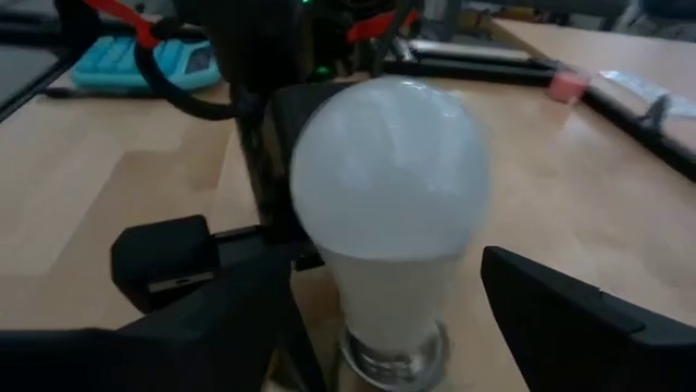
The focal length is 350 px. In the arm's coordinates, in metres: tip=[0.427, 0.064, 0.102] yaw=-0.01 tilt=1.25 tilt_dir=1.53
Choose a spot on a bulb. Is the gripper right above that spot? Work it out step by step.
Bulb: pixel (389, 164)
Spot straight below the gripper: below the picture
Error right in the picture ≈ -0.004 m
Error up in the picture ≈ 0.001 m
Picture right, in the arm's axes = (cos(yaw), sin(yaw)) = (cos(-0.01), sin(-0.01)) = (1.000, -0.010)
Picture up, in the arm's axes = (-sin(yaw), cos(yaw)) = (0.010, 1.000)
Move = error right × picture right + error up × picture up = -0.004 × (1.000, -0.010) + 0.001 × (0.010, 1.000) = (-0.004, 0.001) m
New position = tip + move = (0.427, 0.064) + (-0.004, 0.001) = (0.423, 0.065) m
Length of the move = √((-0.004)² + 0.001²) = 0.004 m
Lined up (within 0.02 m)? 0.004 < 0.02, so yes
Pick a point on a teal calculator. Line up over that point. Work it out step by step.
Teal calculator: pixel (104, 71)
Spot straight below the gripper: below the picture
Error right in the picture ≈ -0.270 m
Error up in the picture ≈ 0.302 m
Picture right, in the arm's axes = (cos(yaw), sin(yaw)) = (cos(-0.01), sin(-0.01)) = (1.000, -0.010)
Picture up, in the arm's axes = (-sin(yaw), cos(yaw)) = (0.010, 1.000)
Move = error right × picture right + error up × picture up = -0.270 × (1.000, -0.010) + 0.302 × (0.010, 1.000) = (-0.267, 0.305) m
New position = tip + move = (0.427, 0.064) + (-0.267, 0.305) = (0.160, 0.369) m
Length of the move = √((-0.267)² + 0.305²) = 0.405 m
Lined up to begin with (within 0.02 m)? 0.405 ≥ 0.02, so no
